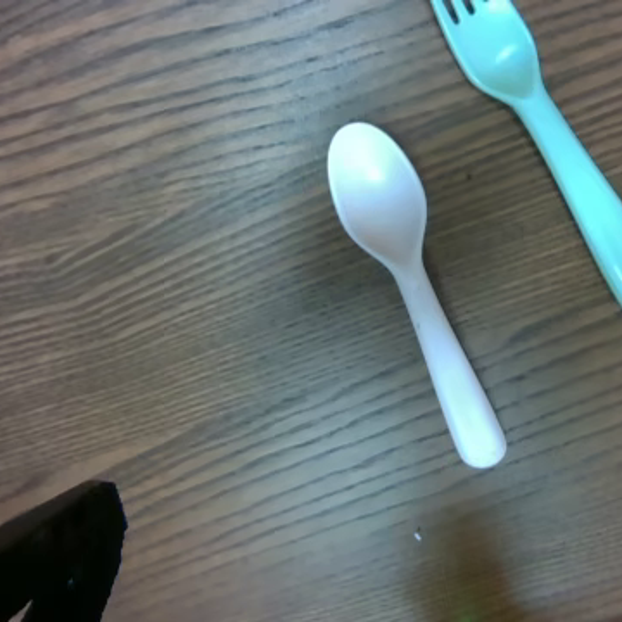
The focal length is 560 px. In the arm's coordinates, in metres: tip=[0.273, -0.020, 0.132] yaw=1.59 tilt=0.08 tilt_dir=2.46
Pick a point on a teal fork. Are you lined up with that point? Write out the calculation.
Teal fork: pixel (486, 33)
Going straight down, the gripper lands at: (363, 270)
Error right in the picture ≈ 0.043 m
Error up in the picture ≈ 0.086 m
Picture right, in the arm's axes = (cos(yaw), sin(yaw)) = (cos(1.59), sin(1.59)) = (-0.019, 1.000)
Picture up, in the arm's axes = (-sin(yaw), cos(yaw)) = (-1.000, -0.019)
Move = error right × picture right + error up × picture up = 0.043 × (-0.019, 1.000) + 0.086 × (-1.000, -0.019) = (-0.087, 0.041) m
New position = tip + move = (0.273, -0.020) + (-0.087, 0.041) = (0.186, 0.021) m
Distance to move = √((-0.087)² + 0.041²) = 0.096 m
Lined up (within 0.02 m)? 0.096 ≥ 0.02, so no
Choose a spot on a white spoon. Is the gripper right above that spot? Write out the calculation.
White spoon: pixel (379, 199)
Going straight down, the gripper lands at: (363, 270)
Error right in the picture ≈ 0.006 m
Error up in the picture ≈ 0.031 m
Picture right, in the arm's axes = (cos(yaw), sin(yaw)) = (cos(1.59), sin(1.59)) = (-0.019, 1.000)
Picture up, in the arm's axes = (-sin(yaw), cos(yaw)) = (-1.000, -0.019)
Move = error right × picture right + error up × picture up = 0.006 × (-0.019, 1.000) + 0.031 × (-1.000, -0.019) = (-0.031, 0.005) m
New position = tip + move = (0.273, -0.020) + (-0.031, 0.005) = (0.242, -0.015) m
Distance to move = √((-0.031)² + 0.005²) = 0.031 m
Lined up (within 0.02 m)? 0.031 ≥ 0.02, so no
